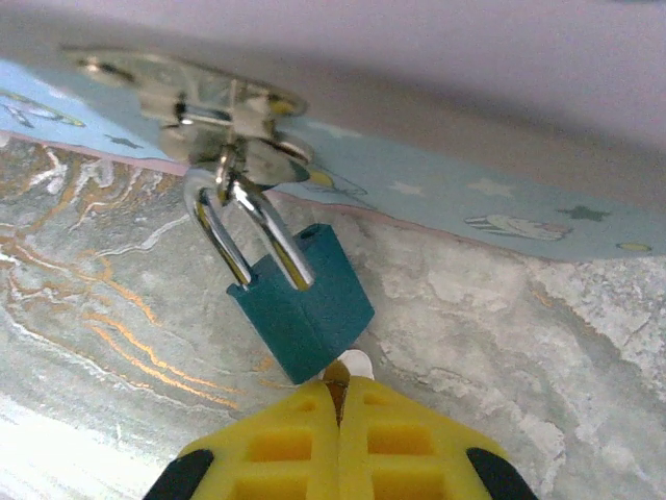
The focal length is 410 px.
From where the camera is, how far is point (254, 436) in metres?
0.07

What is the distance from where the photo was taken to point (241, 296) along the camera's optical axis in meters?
0.08

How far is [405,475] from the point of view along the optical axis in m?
0.06

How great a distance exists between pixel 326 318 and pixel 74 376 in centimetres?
6.5

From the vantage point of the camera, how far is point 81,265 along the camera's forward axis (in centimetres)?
10.0

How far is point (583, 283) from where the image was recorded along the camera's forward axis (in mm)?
103

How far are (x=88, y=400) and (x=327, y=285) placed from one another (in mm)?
66

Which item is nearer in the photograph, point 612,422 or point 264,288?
point 264,288

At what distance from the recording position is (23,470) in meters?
0.10

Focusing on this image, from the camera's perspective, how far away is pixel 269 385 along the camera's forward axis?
99mm

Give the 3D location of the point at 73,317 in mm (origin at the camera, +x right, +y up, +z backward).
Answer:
(-64, -16, -99)

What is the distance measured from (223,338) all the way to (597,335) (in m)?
0.09

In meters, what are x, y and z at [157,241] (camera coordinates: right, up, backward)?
(-0.044, 0.002, -0.101)

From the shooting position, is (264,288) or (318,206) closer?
(264,288)

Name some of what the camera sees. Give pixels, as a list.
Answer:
- key (335, 372)

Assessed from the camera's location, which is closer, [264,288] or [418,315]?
[264,288]

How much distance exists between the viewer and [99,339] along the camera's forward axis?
9.9 centimetres

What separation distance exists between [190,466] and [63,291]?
64 mm
